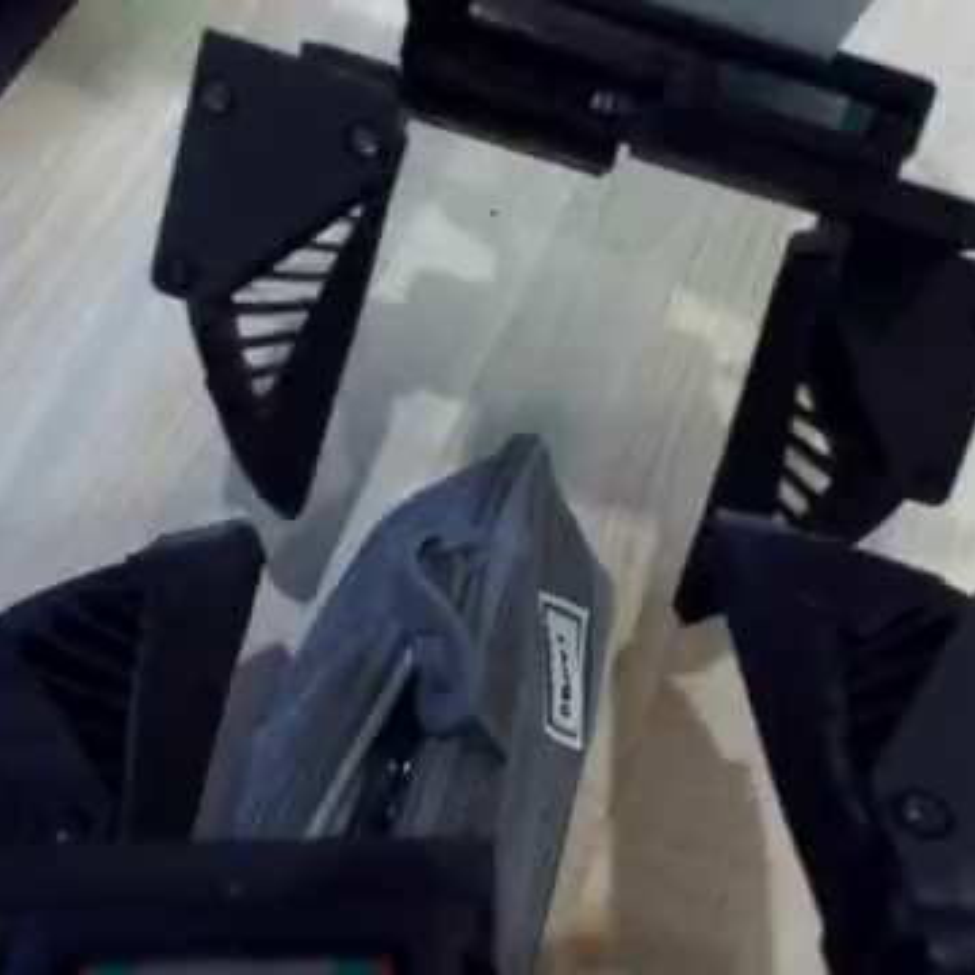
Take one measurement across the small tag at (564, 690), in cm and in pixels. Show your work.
True size ~ 3.4 cm
Edges: (564, 599), (564, 743)
Size in pixels = 743 - 599 = 144 px
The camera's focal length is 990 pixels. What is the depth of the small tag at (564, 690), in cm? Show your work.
Distance = focal length * true size / size in pixels = 990 * 3.4 / 144 = 23.4 cm
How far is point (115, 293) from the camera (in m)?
0.33
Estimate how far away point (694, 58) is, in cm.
18.1
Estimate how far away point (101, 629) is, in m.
0.15
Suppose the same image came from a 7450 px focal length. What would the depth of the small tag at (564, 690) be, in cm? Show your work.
Distance = focal length * true size / size in pixels = 7450 * 3.4 / 144 = 175.9 cm
